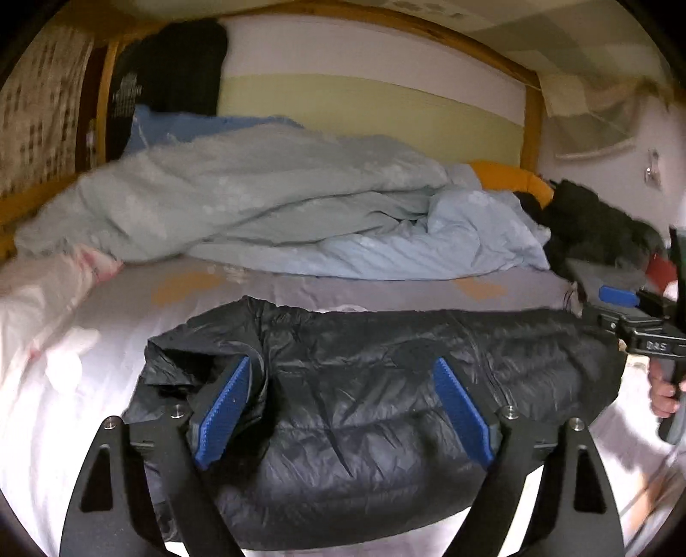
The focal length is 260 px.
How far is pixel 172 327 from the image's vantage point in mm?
325

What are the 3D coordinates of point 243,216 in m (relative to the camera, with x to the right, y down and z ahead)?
(-0.208, -0.151, 0.524)

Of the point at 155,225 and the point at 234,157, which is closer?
the point at 155,225

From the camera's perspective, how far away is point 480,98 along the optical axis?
2.912 ft

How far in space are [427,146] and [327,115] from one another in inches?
17.30

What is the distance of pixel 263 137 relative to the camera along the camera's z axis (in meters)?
0.606

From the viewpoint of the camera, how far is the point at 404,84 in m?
0.833

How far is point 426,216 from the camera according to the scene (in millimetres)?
752

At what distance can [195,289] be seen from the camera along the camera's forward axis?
42.4 cm

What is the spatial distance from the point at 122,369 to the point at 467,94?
4.766 ft

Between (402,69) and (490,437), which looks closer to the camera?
(490,437)

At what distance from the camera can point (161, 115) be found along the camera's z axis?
66.3 centimetres

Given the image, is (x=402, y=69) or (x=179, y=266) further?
(x=402, y=69)

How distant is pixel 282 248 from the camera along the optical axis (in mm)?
518

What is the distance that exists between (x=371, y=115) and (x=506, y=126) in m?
0.736

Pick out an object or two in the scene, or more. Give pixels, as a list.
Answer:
- folded black puffer jacket (386,386)

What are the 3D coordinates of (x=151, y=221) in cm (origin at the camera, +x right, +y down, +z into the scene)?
(-41.5, -14.3, 45.8)

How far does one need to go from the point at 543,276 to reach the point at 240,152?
0.909 m
